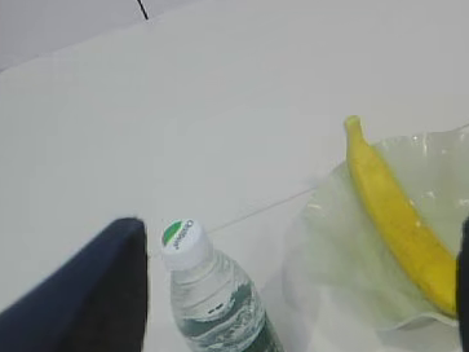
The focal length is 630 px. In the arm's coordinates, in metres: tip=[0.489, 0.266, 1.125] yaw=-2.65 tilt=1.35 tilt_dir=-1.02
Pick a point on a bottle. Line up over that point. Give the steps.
Bottle: at (220, 329)
Going straight down, the gripper lands: below the image
Error right in the image ~ -0.109 m
Error up in the image ~ 0.183 m
Image right, in the arm's axes = (cos(yaw), sin(yaw)) = (cos(-2.65), sin(-2.65)) = (-0.882, -0.472)
Image up, in the arm's axes = (-sin(yaw), cos(yaw)) = (0.472, -0.882)
Move = error right * image right + error up * image up = -0.109 * (-0.882, -0.472) + 0.183 * (0.472, -0.882) = (0.183, -0.110) m
Target = tip + move = (0.489, 0.266) + (0.183, -0.110) = (0.672, 0.156) m
Distance to move = sqrt(0.183**2 + (-0.110)**2) = 0.214 m
Lined up already (within 0.02 m)? 0.214 >= 0.02, so no
